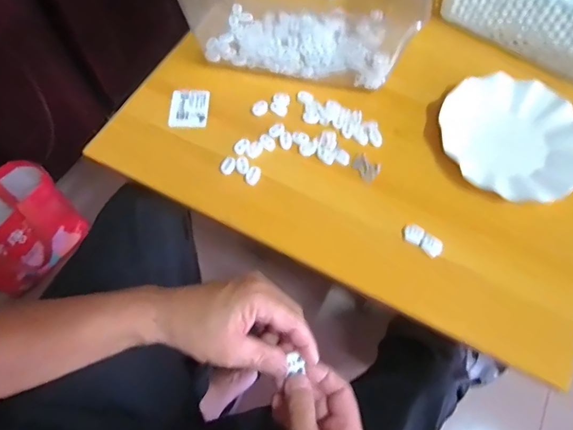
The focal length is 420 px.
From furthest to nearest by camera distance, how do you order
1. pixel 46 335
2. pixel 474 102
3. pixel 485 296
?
pixel 474 102
pixel 485 296
pixel 46 335

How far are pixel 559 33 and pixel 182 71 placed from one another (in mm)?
510

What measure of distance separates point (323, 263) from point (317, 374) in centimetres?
18.9

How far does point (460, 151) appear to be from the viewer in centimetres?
51.5

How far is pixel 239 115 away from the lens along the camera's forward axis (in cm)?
55.8

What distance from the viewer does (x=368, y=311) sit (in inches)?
36.53

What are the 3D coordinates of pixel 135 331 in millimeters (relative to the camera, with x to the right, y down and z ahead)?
(-126, 96, 372)

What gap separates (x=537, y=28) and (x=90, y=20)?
2.798ft

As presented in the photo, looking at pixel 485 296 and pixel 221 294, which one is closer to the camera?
pixel 221 294

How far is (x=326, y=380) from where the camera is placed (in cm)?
39.7

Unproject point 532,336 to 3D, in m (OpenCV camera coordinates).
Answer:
(0.267, 0.130, 0.466)

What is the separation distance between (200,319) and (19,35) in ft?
2.419

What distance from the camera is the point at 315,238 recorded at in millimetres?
564

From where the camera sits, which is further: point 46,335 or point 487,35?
point 487,35

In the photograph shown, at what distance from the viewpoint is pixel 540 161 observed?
0.525 meters

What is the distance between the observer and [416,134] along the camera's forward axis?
53.6 centimetres

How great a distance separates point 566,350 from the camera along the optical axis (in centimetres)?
44.2

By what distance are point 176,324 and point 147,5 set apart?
0.887 metres

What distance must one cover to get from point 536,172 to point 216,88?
42.7 cm

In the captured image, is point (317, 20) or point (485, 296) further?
point (317, 20)

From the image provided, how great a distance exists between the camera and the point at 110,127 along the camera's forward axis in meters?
0.543

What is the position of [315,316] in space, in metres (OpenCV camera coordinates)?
(0.065, 0.217, 0.951)

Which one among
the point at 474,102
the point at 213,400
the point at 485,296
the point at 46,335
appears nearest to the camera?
the point at 46,335
